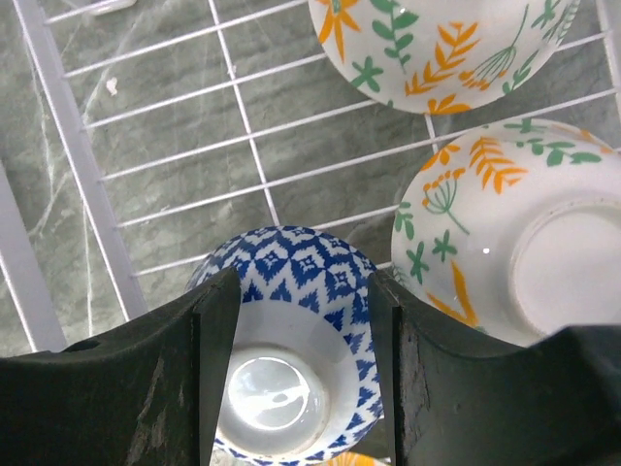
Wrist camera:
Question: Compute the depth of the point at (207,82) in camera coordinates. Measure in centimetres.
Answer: 23.0 centimeters

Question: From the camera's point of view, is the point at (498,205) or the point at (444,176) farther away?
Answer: The point at (444,176)

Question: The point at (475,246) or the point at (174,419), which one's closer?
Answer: The point at (174,419)

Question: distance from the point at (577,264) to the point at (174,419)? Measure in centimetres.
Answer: 13.3 centimeters

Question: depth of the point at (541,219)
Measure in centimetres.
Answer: 12.8 centimeters

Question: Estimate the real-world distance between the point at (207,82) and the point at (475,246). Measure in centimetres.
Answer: 18.2 centimeters

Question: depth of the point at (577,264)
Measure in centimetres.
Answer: 13.0 centimeters

